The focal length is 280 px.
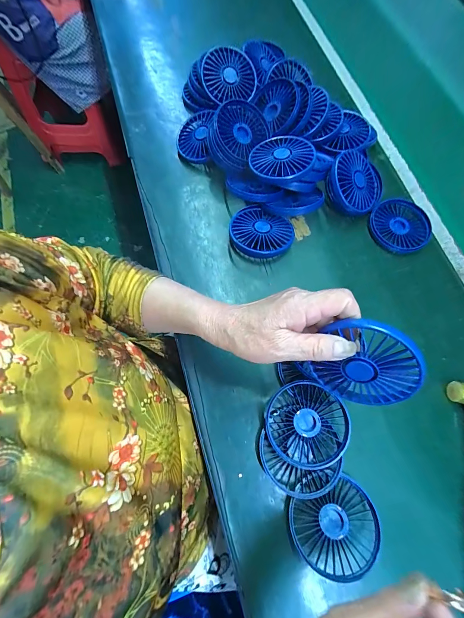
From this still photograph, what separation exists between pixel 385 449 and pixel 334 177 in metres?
0.351

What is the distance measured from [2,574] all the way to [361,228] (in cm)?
48.8

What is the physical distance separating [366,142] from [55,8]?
906 millimetres

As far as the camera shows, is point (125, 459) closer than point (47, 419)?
No

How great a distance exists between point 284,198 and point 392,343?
0.869ft

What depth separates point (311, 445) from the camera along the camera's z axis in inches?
11.96

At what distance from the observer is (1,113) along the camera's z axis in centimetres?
88.8

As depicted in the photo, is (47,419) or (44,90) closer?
(47,419)

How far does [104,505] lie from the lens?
0.186 m

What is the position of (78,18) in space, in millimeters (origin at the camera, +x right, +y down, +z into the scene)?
(-425, -806, 767)

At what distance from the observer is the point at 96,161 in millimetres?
1203

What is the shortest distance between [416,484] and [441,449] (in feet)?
0.165

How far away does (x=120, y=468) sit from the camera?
20.6 cm

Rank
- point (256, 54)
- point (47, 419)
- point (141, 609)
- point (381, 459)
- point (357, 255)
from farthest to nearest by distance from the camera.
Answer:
point (256, 54) → point (357, 255) → point (381, 459) → point (141, 609) → point (47, 419)

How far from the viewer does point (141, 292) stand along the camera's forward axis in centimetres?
29.0

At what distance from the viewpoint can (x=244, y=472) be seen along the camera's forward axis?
1.001 ft

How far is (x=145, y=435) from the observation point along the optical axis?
0.752ft

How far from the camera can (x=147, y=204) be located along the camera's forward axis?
41.7 cm

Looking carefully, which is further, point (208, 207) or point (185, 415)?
point (208, 207)

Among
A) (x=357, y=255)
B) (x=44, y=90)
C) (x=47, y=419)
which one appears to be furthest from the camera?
(x=44, y=90)

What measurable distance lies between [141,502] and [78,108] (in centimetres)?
126.2

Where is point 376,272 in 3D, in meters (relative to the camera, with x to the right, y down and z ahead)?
(0.205, -0.052, 0.392)

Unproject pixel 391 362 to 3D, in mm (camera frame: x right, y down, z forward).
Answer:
(125, 42, 216)
